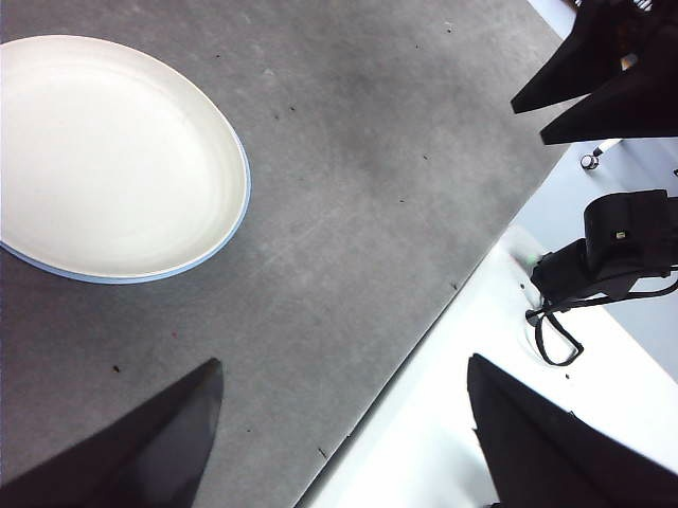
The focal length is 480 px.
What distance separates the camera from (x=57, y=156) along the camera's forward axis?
34.0 centimetres

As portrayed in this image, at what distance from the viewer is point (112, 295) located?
0.34m

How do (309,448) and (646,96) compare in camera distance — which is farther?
(309,448)

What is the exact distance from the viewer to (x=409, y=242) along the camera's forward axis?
1.626 feet

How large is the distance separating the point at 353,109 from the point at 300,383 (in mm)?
312

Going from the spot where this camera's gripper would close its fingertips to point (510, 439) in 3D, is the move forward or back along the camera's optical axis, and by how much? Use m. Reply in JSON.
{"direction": "back", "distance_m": 0.028}

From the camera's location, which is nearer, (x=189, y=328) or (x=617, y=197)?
(x=189, y=328)

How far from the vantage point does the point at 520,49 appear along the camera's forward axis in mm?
788

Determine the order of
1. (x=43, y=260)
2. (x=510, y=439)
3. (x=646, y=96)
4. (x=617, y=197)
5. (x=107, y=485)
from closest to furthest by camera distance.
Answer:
1. (x=107, y=485)
2. (x=510, y=439)
3. (x=646, y=96)
4. (x=43, y=260)
5. (x=617, y=197)

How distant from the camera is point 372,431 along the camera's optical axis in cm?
38.9

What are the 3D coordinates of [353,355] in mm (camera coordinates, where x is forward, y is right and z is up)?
(411, 5, -86)

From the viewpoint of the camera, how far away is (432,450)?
40.7cm

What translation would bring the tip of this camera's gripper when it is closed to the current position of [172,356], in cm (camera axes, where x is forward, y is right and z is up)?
(21.9, -12.5, -4.2)

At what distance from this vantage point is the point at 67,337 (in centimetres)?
31.6

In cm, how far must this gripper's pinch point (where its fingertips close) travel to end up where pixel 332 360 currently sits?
28.2

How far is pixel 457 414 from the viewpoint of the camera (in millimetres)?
434

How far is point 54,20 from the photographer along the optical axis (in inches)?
15.97

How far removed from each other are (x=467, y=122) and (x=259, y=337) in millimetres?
418

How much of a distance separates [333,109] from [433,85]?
0.596ft

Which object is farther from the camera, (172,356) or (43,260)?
(172,356)

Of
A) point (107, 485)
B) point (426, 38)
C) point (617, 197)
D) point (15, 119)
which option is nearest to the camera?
point (107, 485)

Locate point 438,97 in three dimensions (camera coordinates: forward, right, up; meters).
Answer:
(0.625, 0.118, 0.204)

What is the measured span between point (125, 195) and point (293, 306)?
6.09 inches

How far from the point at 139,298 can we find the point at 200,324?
0.154 feet

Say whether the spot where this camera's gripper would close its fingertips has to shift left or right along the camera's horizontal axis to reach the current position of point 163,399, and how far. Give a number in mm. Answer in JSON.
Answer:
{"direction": "left", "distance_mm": 38}

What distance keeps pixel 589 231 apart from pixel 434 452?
26.4 centimetres

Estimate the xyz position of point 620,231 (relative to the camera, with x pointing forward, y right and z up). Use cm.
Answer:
(45.0, 25.4, 2.2)
